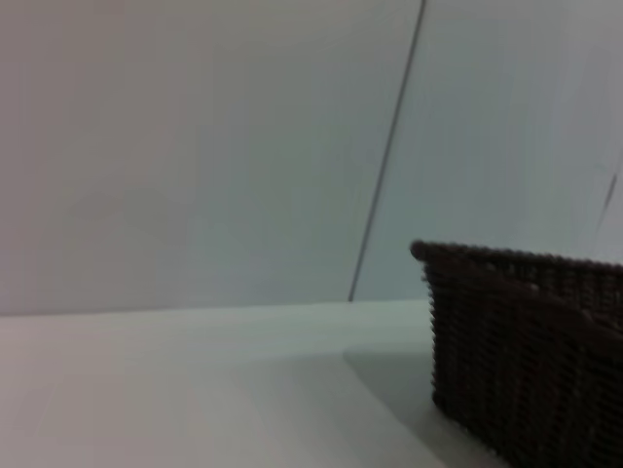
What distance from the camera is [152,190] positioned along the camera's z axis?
456 millimetres

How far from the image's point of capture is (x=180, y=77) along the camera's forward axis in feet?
1.41

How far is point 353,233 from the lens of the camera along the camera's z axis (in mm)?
571

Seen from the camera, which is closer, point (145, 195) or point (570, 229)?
point (145, 195)

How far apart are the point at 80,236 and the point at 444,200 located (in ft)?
1.16

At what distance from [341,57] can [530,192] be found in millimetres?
306

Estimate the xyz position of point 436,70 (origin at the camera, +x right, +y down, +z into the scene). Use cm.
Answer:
(11.7, -14.8, 53.1)

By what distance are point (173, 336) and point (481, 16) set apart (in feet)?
1.24

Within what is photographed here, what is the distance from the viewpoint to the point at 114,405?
0.37 metres

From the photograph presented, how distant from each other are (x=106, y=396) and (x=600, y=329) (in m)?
0.29

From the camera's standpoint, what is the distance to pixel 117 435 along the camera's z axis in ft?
1.12

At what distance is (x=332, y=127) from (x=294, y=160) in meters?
0.04

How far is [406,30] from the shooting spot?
0.49 meters

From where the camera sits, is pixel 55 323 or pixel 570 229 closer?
pixel 55 323

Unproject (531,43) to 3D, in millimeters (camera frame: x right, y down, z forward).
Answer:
(216, -184, 570)

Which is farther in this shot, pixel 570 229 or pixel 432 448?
pixel 570 229

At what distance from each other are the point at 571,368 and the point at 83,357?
312 millimetres

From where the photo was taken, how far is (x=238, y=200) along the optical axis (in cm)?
49.6

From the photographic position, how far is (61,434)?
1.089 feet

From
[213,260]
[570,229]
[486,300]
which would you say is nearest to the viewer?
[486,300]

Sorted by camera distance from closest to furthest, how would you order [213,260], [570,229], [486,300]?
[486,300] < [213,260] < [570,229]

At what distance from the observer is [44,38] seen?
378 mm

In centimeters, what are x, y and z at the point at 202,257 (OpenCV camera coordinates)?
(-8.6, 1.8, 50.1)
